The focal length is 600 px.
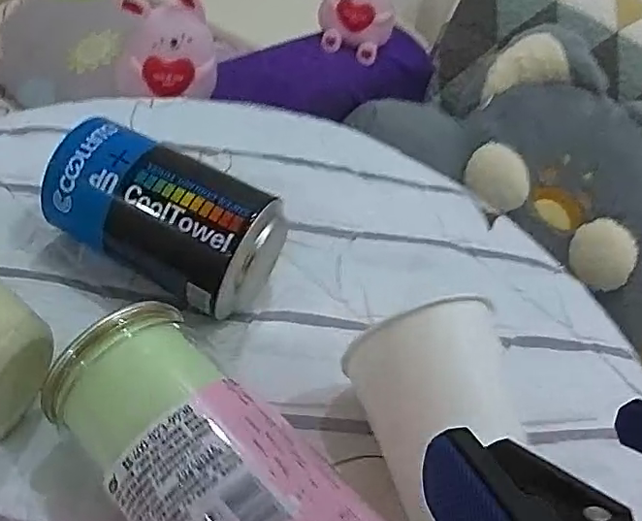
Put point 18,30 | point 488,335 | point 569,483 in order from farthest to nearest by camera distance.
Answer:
point 18,30 → point 488,335 → point 569,483

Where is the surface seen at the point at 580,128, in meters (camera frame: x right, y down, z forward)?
(0.352, -0.168, 0.729)

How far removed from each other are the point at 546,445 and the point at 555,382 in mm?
41

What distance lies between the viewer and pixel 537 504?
0.292ft

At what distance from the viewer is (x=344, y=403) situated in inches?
10.56

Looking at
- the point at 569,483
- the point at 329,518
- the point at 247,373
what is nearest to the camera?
the point at 569,483

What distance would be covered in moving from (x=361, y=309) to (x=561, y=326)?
0.420 ft

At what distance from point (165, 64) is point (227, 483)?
0.515 m

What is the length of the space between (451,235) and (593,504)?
0.822 feet

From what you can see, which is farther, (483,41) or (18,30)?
(18,30)

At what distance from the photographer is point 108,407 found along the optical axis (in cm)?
18.0

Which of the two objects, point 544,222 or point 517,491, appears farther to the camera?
point 544,222

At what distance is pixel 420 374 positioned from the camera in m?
0.221

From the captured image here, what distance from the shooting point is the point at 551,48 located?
30.14 inches

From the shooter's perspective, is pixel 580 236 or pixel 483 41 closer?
pixel 580 236

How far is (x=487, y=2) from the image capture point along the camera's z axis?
0.868 m

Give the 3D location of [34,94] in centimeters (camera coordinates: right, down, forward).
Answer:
(-52.1, -31.6, 99.1)

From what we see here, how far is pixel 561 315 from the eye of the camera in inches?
13.53

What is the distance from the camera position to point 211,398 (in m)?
0.185

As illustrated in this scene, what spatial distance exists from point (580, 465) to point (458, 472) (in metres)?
0.212

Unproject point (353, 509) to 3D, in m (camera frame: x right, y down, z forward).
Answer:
(0.013, 0.076, 0.173)

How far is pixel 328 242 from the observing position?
1.111 ft

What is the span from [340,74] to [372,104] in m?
0.060
